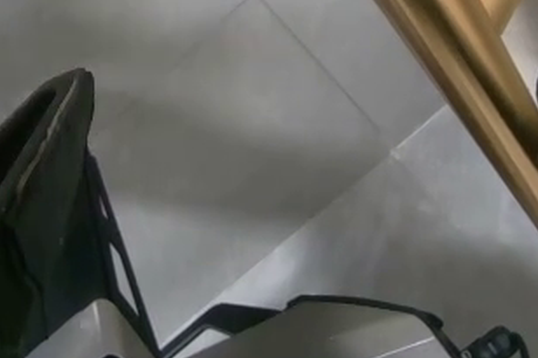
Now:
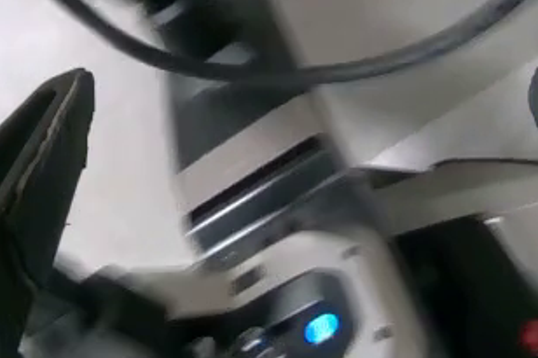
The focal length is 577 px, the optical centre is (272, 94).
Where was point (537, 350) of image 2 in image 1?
out of view
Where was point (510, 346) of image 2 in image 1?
out of view
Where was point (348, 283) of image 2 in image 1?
out of view
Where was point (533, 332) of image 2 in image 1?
out of view
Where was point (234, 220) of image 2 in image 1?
out of view
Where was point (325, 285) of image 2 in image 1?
out of view
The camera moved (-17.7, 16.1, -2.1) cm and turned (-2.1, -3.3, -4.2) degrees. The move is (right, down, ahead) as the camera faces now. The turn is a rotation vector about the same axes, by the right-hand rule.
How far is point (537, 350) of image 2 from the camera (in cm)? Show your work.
In image 1: out of view, so can't triangulate
Depth ≈ 49.8 cm
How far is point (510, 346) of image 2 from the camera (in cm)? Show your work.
In image 1: out of view, so can't triangulate
Depth ≈ 51.4 cm
